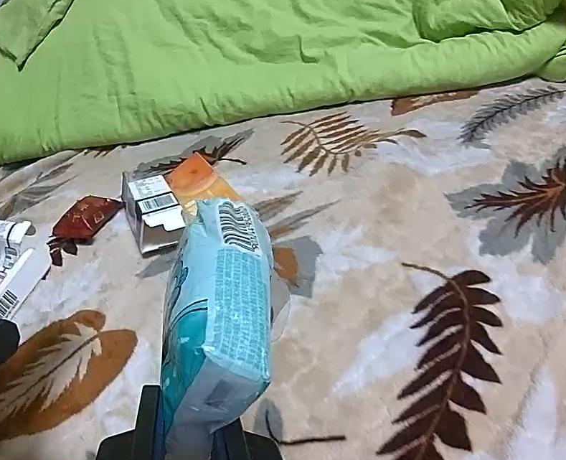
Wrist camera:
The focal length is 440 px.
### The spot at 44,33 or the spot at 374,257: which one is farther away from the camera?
The spot at 44,33.

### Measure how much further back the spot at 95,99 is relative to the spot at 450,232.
11.1 inches.

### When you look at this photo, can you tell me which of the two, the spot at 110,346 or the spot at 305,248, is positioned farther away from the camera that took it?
The spot at 305,248.

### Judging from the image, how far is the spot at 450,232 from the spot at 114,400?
10.2 inches.

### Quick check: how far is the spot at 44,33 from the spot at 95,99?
7.4 inches.

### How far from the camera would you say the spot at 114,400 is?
9.3 inches.

